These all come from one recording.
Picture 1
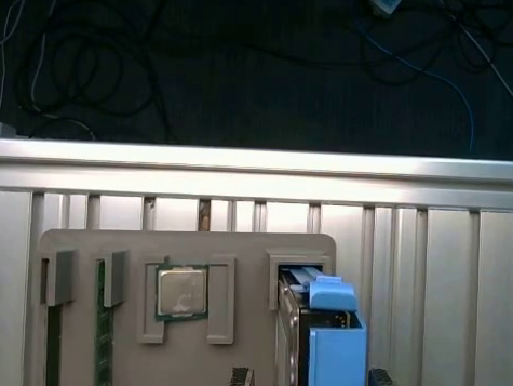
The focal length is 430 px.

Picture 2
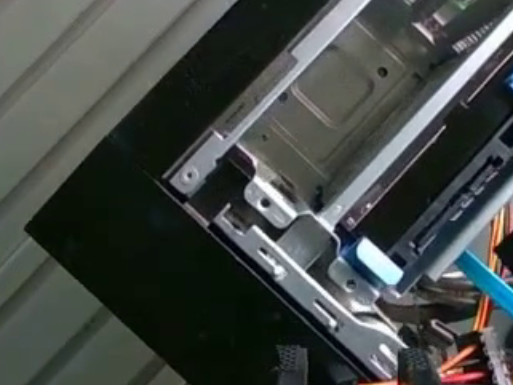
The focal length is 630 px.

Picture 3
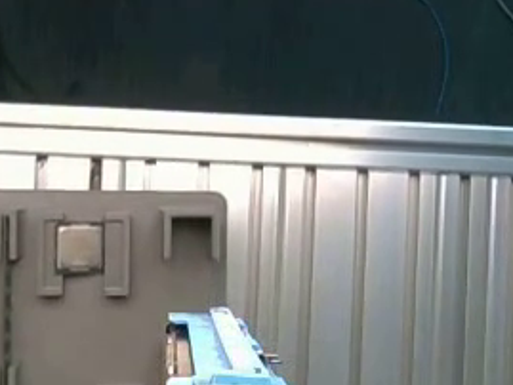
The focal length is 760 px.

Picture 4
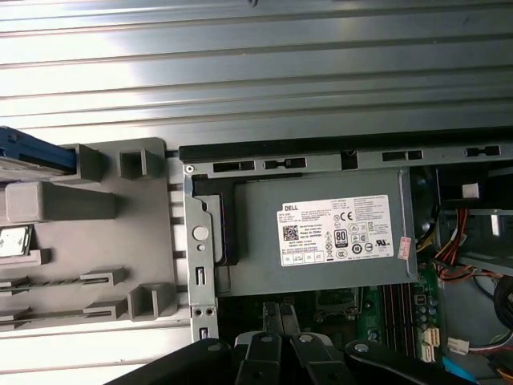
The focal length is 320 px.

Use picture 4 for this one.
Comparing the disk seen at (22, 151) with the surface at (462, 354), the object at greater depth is the surface at (462, 354).
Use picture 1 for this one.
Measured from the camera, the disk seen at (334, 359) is 14.5 centimeters away.
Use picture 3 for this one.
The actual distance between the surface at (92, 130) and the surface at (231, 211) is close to 11.9 centimeters.
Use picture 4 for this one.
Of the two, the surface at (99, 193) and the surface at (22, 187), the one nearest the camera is the surface at (22, 187).
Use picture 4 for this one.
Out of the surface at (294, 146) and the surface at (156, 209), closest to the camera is the surface at (294, 146).
